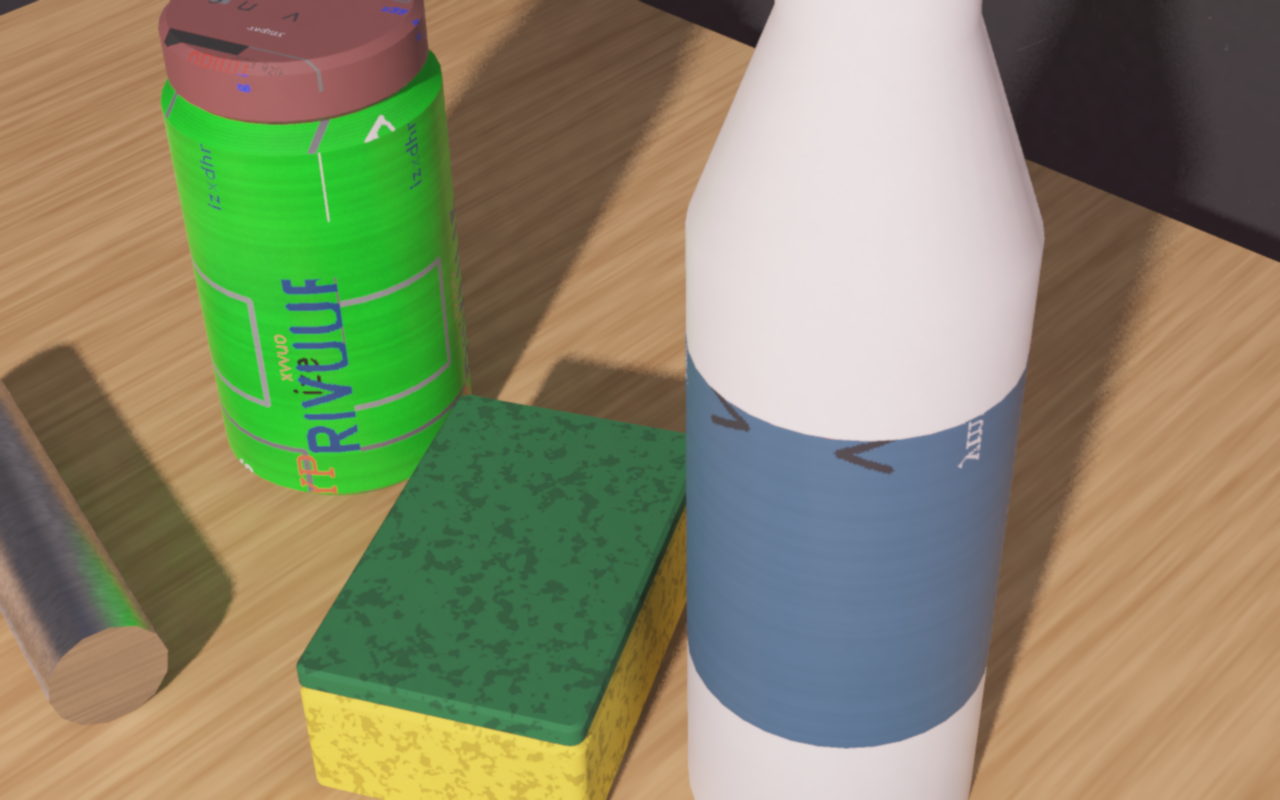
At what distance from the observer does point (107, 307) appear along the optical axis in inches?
21.42

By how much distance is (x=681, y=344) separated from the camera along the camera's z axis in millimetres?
525

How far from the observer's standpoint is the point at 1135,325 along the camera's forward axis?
1.732 ft

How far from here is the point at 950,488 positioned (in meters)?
0.321

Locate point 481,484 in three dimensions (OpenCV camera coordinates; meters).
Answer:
(-0.035, 0.019, 0.424)

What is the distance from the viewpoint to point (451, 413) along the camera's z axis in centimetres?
44.4

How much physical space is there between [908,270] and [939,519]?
5.2 cm

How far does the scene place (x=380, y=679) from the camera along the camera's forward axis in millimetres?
378

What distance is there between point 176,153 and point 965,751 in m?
0.216

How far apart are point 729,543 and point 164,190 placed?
31.7cm

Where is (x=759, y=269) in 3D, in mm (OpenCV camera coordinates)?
(19, -21, 300)

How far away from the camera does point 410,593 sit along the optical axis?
39.7 centimetres

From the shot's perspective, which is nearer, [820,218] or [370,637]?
[820,218]

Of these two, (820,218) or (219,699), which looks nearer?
(820,218)

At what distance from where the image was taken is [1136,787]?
0.399 m

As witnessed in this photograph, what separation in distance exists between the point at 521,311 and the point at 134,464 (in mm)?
116

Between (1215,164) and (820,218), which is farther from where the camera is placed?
(1215,164)

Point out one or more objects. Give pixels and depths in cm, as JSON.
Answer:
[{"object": "jar", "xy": [319, 231], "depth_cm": 42.2}]
